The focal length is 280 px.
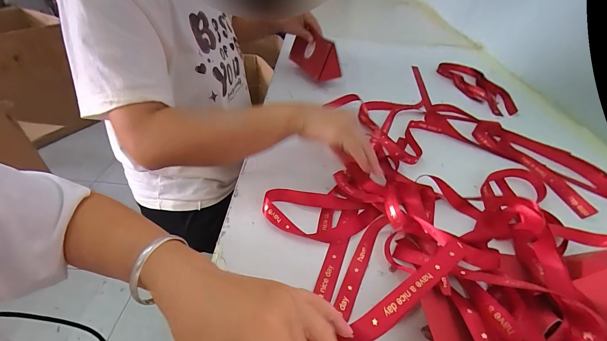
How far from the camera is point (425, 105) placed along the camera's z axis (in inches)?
24.70

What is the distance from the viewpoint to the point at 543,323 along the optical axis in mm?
231

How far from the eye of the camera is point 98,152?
58.61 inches

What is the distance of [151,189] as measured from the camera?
0.574m

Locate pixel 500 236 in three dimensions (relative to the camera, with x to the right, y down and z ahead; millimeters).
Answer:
(255, 86, 365)

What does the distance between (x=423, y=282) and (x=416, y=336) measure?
5.6cm

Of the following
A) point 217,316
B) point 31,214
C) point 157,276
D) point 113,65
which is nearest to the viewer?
point 217,316

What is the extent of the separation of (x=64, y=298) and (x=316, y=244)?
1.048 metres

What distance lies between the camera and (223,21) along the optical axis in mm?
576

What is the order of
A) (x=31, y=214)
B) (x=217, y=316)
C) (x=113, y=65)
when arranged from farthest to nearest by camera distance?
(x=113, y=65) > (x=31, y=214) > (x=217, y=316)

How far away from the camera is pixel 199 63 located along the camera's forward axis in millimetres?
473

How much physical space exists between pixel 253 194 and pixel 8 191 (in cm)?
24.3

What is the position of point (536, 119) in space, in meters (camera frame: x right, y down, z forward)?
(0.508, -0.111, 0.616)

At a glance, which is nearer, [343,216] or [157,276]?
[157,276]

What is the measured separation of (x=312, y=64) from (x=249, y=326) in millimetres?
664

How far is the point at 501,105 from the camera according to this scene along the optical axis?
65.1 centimetres

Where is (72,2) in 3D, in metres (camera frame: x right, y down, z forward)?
(-0.272, -0.198, 0.333)

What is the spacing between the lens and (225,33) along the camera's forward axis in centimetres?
56.0

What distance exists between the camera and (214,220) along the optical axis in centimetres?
56.8

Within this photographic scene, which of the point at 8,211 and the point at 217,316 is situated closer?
the point at 217,316

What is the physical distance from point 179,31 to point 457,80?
2.176 ft

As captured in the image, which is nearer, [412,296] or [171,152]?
[412,296]

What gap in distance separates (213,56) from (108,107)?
22.1 centimetres
